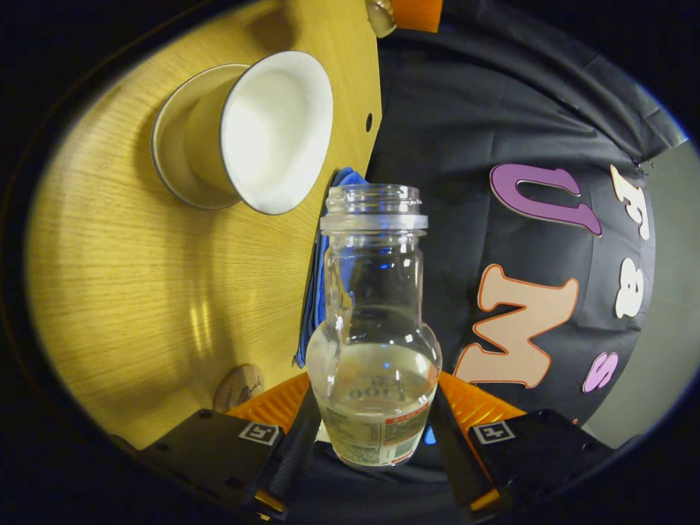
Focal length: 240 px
Estimate the distance between the camera and point column 300, row 291. Reply in plain English. Answer: From the look of it, point column 300, row 291 is 317 mm from the camera.
If I drew a straight line from point column 530, row 257 to point column 560, row 377, how long would it be? Reply in plain English. Answer: The straight-line distance between point column 530, row 257 and point column 560, row 377 is 400 mm.
how far away is point column 307, row 276 from the camera in this shot
Reply in plain English. Answer: The distance between the lens and point column 307, row 276 is 329 mm.
What's the z-distance of point column 471, row 289 from the camera? Reply in plain English. Answer: The picture puts point column 471, row 289 at a depth of 439 mm.
Report the depth value at point column 190, row 297. Reply in plain English. Answer: The distance between the camera and point column 190, row 297 comes out to 130 mm.
Need depth of point column 530, row 257 from the camera. Reply in plain English. Answer: Point column 530, row 257 is at a depth of 408 mm.
Tell me the distance from the viewpoint to point column 560, row 377. Reply in plain English. Answer: Looking through the camera, point column 560, row 377 is about 348 mm away.
Point column 318, row 211: more than 500 mm from the lens or not? Write 1 for yes and 0 for no. Answer: 0
